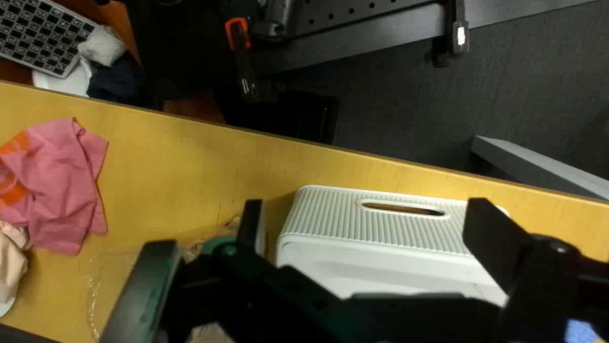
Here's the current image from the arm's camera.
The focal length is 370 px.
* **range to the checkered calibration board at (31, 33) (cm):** 75.9
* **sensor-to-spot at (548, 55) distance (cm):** 110.8
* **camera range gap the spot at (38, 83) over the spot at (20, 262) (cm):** 27.0
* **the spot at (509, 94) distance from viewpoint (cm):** 115.0
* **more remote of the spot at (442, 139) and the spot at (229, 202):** spot at (442, 139)
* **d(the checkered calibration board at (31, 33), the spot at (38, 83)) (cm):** 15.1
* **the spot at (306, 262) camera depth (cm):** 38.4
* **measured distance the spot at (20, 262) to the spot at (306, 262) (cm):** 51.8
